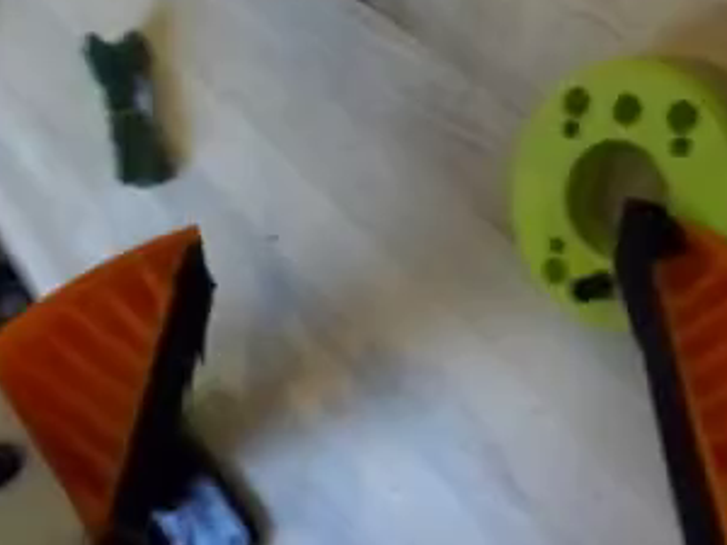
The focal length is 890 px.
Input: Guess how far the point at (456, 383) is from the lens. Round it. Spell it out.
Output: Thirty-seven centimetres
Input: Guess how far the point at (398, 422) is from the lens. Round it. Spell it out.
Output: Forty centimetres
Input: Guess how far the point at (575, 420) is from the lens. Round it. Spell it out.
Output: Thirty-three centimetres
